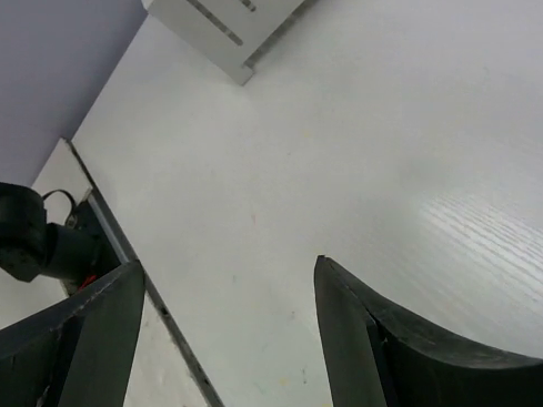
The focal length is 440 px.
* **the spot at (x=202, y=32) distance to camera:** 39.7 cm
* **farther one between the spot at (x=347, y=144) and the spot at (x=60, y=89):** the spot at (x=60, y=89)
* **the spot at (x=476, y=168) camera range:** 28.3 cm
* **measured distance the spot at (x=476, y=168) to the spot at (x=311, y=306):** 14.5 cm
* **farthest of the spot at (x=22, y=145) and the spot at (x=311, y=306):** the spot at (x=22, y=145)
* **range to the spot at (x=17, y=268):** 43.7 cm
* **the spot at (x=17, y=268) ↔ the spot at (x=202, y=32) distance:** 30.3 cm
